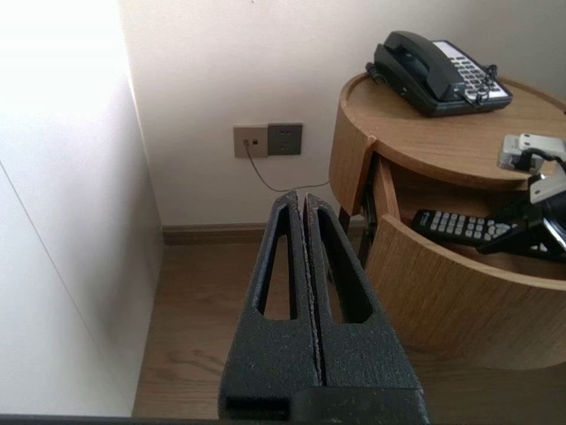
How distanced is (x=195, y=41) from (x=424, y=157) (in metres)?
0.54

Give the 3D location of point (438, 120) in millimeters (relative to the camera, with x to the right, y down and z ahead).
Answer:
(239, -142, 600)

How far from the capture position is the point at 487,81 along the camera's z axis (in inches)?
24.57

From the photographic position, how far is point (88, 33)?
609 millimetres

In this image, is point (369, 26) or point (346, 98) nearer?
point (346, 98)

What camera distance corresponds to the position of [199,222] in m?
1.13

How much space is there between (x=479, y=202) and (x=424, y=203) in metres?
0.09

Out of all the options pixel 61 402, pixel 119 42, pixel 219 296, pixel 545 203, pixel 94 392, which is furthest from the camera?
pixel 219 296

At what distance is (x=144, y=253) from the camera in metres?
0.92

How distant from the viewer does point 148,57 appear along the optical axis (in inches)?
31.92

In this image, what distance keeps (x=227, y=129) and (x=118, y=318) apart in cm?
49.1

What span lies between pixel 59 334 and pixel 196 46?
60.7 cm

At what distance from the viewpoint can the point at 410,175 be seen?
60.6 centimetres

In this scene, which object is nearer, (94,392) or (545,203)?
(545,203)

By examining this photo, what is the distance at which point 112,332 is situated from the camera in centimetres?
68.5

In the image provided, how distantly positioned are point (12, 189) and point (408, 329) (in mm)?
472

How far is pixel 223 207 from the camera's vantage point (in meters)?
1.09

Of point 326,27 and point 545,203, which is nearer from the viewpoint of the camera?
point 545,203

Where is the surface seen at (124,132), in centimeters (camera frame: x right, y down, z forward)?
(-33.2, -16.7, 79.1)

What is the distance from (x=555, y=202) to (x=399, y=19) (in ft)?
1.79

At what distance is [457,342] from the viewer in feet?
1.39

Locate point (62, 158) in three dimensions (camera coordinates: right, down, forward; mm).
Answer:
(-305, -75, 520)

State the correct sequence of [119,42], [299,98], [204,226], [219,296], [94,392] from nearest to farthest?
1. [94,392]
2. [119,42]
3. [299,98]
4. [219,296]
5. [204,226]
